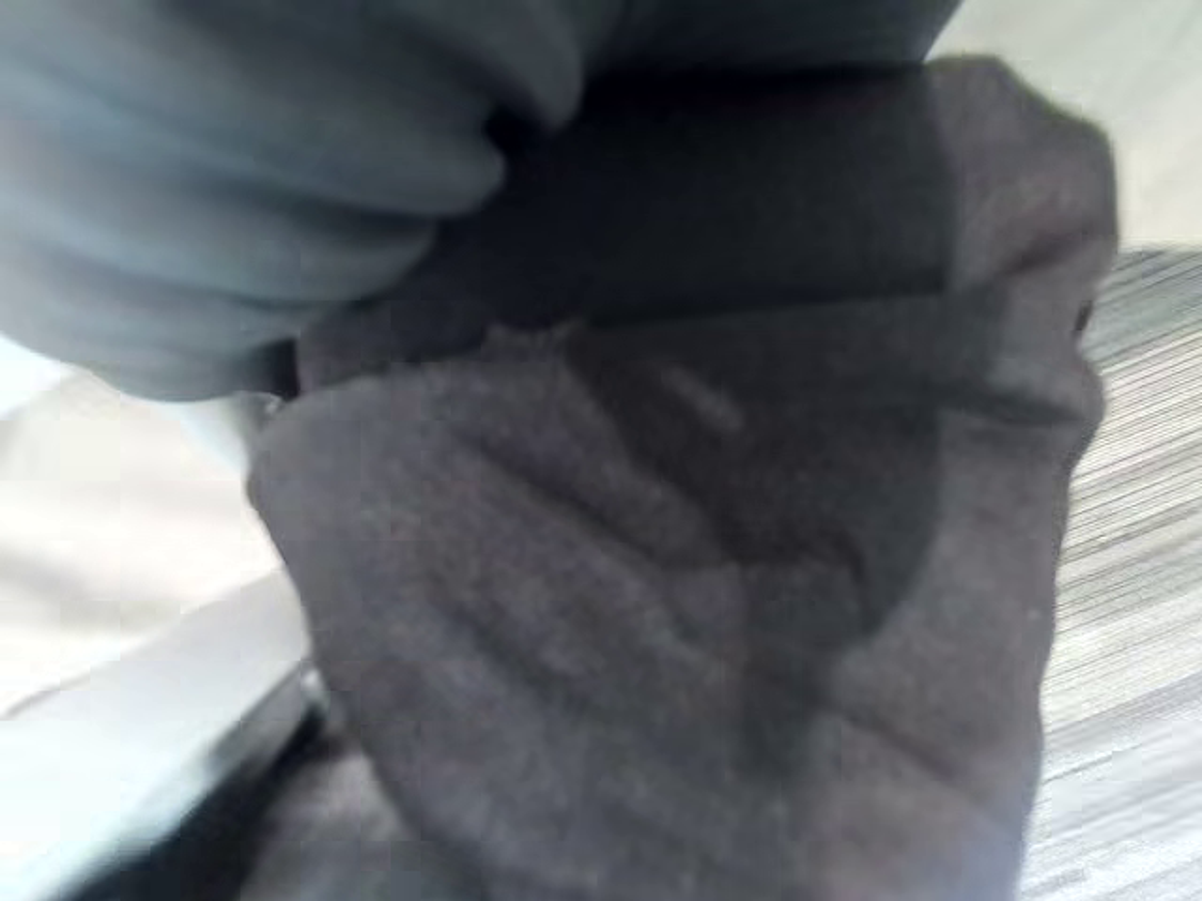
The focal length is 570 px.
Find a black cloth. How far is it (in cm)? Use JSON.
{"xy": [669, 545], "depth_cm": 7.6}
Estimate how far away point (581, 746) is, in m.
0.069
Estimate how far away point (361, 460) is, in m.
0.077
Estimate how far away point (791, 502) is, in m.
0.080
